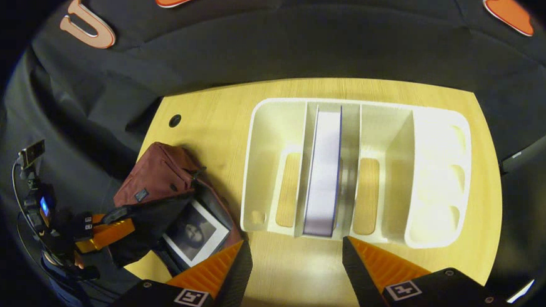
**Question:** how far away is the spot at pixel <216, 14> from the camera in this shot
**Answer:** 26.2 cm

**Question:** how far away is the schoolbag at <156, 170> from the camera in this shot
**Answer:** 44.4 cm

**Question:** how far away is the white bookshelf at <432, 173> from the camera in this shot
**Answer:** 22.0 cm

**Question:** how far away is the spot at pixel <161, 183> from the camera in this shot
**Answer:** 43.4 cm

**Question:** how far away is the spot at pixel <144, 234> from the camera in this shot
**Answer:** 29.3 cm

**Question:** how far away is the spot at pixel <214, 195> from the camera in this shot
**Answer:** 41.5 cm

